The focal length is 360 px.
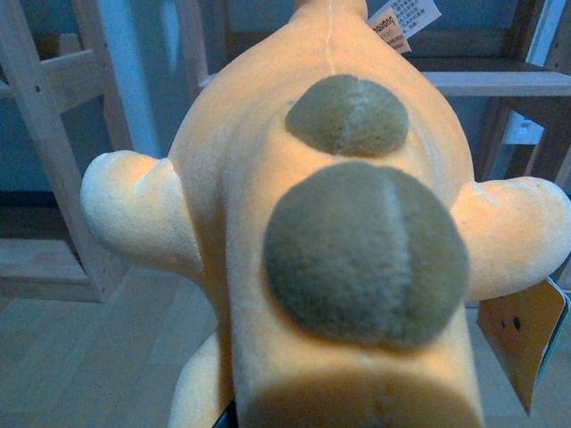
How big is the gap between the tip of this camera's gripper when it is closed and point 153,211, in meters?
0.056

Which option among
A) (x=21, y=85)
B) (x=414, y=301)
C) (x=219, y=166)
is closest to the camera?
(x=414, y=301)

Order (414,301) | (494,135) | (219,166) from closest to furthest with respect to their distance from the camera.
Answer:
1. (414,301)
2. (219,166)
3. (494,135)

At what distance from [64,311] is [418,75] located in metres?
0.915

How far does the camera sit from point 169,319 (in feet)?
2.576

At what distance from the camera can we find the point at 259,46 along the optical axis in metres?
0.130

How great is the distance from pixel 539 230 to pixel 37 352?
0.889 meters

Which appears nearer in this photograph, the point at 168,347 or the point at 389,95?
the point at 389,95

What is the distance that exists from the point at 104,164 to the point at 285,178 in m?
0.086

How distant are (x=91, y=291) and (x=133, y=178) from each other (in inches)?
33.72

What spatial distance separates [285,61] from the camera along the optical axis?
115mm

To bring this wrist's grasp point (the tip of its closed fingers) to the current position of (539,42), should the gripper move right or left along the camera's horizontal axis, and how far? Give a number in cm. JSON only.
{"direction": "right", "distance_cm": 51.0}

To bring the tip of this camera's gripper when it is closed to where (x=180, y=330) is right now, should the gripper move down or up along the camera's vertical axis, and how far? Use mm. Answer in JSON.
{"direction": "down", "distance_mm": 220}

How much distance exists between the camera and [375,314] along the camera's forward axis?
4.8cm

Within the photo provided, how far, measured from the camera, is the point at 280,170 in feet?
0.205

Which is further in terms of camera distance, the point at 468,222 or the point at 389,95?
the point at 468,222

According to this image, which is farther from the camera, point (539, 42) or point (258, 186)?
point (539, 42)

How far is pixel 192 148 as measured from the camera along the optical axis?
0.109 meters

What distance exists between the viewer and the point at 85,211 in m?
0.116

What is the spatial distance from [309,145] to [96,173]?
8.7 centimetres

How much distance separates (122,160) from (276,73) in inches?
2.37

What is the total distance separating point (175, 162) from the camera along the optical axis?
0.116 meters

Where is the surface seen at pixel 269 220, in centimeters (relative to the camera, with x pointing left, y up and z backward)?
(0.3, 0.0, -5.8)

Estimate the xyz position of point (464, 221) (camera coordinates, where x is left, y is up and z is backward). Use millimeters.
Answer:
(-57, -1, -113)

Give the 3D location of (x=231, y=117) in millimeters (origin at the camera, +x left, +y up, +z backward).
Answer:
(16, 29, -103)

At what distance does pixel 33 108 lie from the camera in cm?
61.9

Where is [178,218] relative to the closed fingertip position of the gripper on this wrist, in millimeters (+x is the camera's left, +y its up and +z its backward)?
(41, 22, -10)
